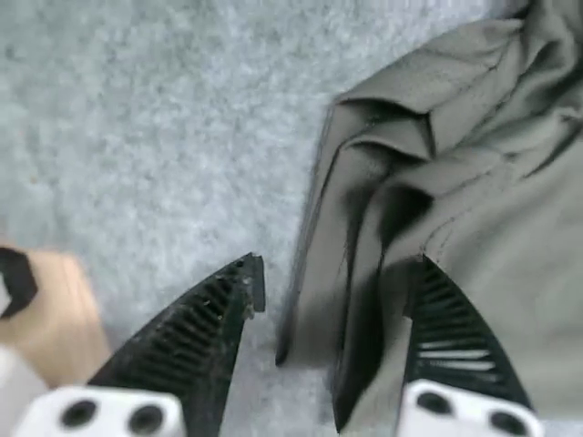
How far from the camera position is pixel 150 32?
0.308ft

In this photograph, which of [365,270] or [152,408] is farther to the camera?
[365,270]

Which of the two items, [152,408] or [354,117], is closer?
[152,408]

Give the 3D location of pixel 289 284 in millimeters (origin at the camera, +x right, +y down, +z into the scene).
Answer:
(1, 22, 129)

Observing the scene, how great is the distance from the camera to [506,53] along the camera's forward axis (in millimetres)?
106

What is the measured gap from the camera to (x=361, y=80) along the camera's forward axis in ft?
0.35

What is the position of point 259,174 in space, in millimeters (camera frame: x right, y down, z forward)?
(-7, -11, 113)

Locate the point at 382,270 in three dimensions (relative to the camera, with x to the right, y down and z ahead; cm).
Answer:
(2.9, 1.7, 12.3)

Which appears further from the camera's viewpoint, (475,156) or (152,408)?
(475,156)

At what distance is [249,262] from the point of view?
0.394ft

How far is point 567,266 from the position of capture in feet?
0.44

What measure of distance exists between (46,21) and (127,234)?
0.05m

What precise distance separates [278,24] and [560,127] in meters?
0.08

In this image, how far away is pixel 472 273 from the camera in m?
0.12

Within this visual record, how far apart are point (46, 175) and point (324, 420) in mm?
125

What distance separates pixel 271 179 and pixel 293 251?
0.02 meters

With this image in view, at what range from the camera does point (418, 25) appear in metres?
0.10

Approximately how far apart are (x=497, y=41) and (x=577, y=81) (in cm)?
2.5

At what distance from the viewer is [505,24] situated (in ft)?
0.34

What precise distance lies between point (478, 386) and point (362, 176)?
0.195 feet

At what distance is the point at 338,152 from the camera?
0.11 metres
